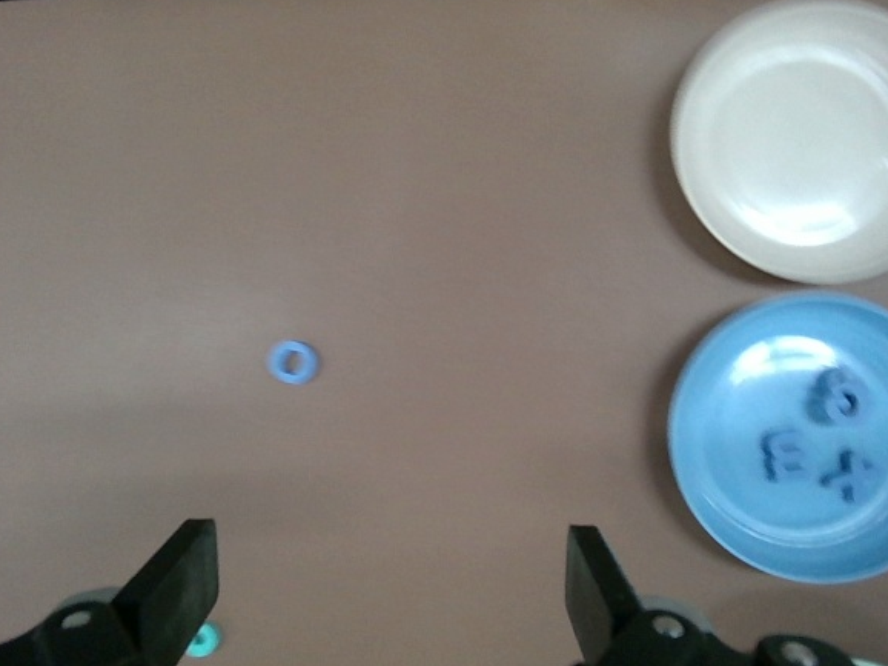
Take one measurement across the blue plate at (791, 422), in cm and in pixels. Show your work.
Real size ≈ 19.2 cm
Edge pixels: (792, 296), (792, 579)
Apparent size = 579 - 296 = 283 px
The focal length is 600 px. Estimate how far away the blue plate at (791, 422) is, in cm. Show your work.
Distance from the camera = focal length × real size / apparent size = 600 × 19.2 / 283 = 40.7 cm
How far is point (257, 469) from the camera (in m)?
0.450
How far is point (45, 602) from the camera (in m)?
0.462
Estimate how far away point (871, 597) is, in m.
0.418
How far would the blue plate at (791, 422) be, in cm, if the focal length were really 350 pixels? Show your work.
Distance from the camera = focal length × real size / apparent size = 350 × 19.2 / 283 = 23.7 cm
